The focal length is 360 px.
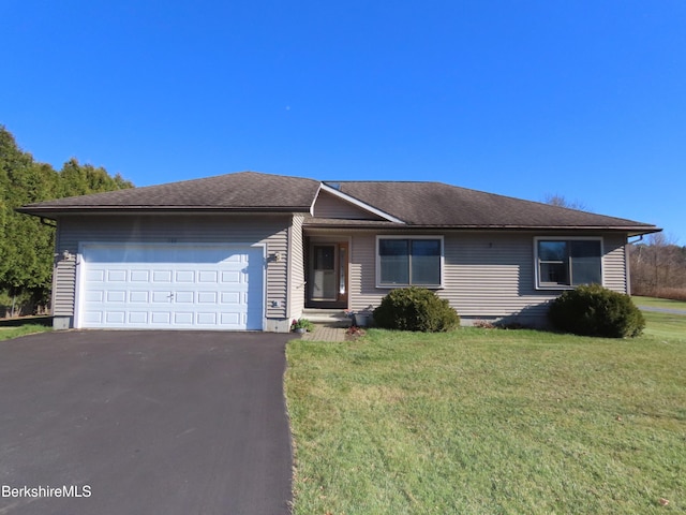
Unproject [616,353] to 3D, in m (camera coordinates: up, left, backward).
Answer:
(-2.00, -5.70, -7.45)

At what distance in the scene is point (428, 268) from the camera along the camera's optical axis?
35.8 feet

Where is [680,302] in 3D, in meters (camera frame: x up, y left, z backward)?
(-3.65, -27.67, -29.38)

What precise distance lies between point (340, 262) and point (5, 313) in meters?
12.7

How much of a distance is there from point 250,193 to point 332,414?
711 centimetres

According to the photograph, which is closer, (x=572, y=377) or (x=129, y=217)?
(x=572, y=377)

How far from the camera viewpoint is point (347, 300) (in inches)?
453

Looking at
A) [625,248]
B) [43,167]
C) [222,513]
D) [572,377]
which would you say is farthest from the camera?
[43,167]

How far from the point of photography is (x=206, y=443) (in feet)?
10.9

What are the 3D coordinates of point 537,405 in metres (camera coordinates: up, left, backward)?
(-1.85, -2.44, -4.49)

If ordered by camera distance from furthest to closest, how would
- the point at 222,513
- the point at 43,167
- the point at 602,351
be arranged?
1. the point at 43,167
2. the point at 602,351
3. the point at 222,513

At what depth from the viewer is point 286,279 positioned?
888 centimetres

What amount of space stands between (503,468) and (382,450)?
40.0 inches

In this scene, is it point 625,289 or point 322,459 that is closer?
point 322,459

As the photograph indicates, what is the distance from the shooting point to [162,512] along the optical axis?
2357mm

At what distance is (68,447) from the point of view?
3209 millimetres

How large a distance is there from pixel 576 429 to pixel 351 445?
2460 millimetres

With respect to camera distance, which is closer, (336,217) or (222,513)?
(222,513)

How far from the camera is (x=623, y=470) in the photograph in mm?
3012

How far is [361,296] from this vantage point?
1088 cm

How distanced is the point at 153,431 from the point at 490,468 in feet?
10.4

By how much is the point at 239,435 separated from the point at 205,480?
2.53 ft

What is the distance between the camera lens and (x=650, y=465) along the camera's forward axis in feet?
10.2
